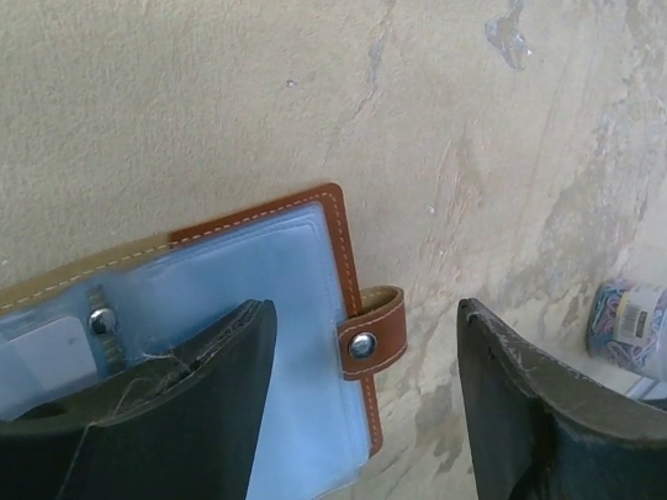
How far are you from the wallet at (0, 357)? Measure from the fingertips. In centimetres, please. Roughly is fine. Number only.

8

